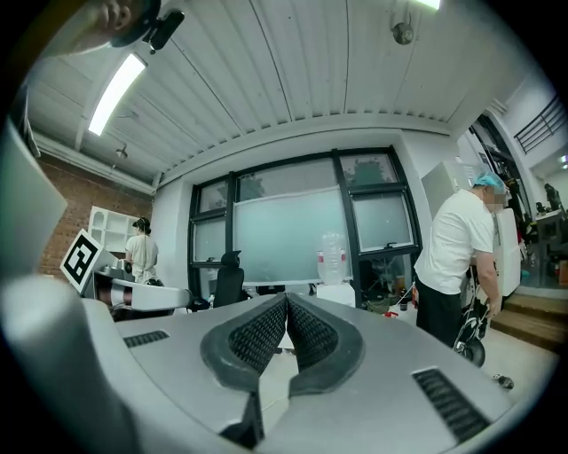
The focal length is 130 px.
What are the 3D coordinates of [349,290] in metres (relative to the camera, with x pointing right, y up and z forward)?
(0.488, -0.498, 0.934)

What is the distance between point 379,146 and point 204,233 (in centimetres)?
315.6

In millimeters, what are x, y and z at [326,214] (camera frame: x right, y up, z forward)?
(515, 165, 1704)

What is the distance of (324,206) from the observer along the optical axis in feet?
5.67

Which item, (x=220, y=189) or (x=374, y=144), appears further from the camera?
(x=220, y=189)

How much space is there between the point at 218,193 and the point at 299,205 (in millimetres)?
1454

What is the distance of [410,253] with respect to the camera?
1330mm

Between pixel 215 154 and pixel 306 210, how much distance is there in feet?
5.50

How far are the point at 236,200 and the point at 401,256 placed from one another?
262.2cm

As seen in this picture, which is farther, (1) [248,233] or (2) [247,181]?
(2) [247,181]

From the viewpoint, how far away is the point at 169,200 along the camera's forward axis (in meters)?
2.01

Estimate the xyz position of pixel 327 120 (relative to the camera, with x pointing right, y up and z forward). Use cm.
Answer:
(55.5, 143.9, 148.3)

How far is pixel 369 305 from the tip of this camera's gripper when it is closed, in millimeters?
1653

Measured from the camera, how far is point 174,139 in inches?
57.04

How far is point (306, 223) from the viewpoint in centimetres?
173.2

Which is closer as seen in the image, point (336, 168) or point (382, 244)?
point (382, 244)

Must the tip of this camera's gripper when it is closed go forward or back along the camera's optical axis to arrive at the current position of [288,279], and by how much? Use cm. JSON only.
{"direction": "forward", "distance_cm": 156.0}

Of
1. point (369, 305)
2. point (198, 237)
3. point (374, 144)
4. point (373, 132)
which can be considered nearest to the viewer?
point (369, 305)

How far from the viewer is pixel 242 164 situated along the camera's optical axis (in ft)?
6.45

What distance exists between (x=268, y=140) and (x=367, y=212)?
1.65 m

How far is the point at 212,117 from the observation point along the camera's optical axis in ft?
4.31

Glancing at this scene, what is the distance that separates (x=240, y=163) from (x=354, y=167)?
174.4 centimetres

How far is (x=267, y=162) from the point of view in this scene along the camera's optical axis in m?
2.00

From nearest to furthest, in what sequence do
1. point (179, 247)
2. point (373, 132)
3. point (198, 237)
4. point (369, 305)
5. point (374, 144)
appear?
point (369, 305)
point (373, 132)
point (374, 144)
point (179, 247)
point (198, 237)

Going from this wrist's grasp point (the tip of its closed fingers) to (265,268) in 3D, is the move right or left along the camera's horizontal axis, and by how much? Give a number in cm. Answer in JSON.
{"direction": "left", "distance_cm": 27.5}

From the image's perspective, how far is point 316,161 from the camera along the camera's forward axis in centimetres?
188.4

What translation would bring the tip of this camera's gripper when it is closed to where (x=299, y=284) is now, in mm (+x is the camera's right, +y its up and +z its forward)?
(171, -685, 1528)
